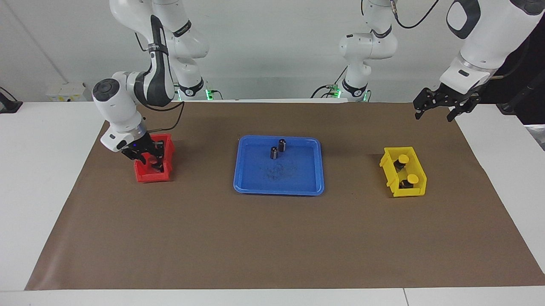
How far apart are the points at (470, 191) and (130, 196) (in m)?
1.269
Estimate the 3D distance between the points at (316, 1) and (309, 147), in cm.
92.5
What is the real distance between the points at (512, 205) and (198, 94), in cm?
139.2
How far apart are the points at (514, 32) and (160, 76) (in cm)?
81.7
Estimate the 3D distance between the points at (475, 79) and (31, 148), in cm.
150.4
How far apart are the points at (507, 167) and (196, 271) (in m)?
1.257
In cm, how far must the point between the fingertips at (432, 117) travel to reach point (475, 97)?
11.3
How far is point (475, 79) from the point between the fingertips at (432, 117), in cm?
20.9
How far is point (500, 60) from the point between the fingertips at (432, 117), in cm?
23.4
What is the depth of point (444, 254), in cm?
85.0
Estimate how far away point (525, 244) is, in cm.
88.2
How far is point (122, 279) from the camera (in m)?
0.790
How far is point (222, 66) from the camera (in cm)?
180.3
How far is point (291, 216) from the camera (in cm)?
91.8
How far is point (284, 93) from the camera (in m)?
2.026
